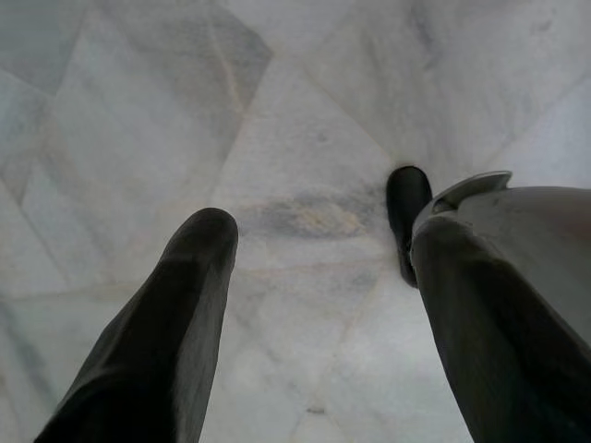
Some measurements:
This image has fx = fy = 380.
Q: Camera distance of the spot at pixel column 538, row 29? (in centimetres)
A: That's 53.0 cm.
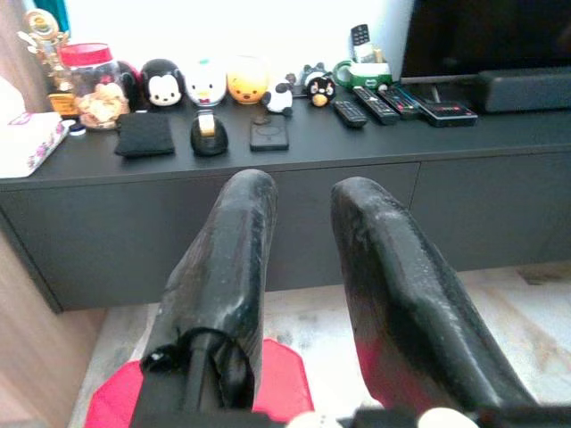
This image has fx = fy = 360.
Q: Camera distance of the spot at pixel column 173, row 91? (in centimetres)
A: That's 82.1 cm.
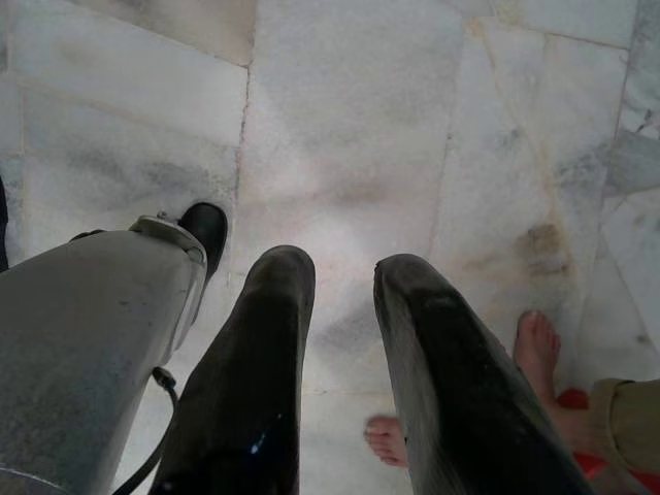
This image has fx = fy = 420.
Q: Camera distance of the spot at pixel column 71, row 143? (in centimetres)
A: That's 56.1 cm.
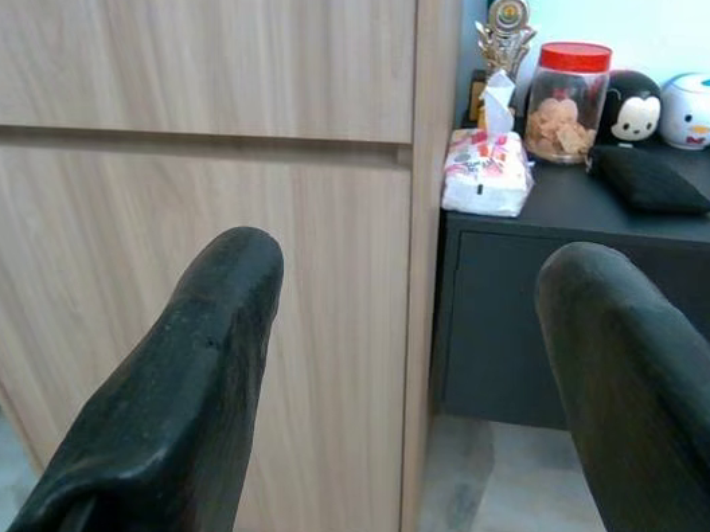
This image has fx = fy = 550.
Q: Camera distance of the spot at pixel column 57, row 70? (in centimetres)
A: That's 46.8 cm.
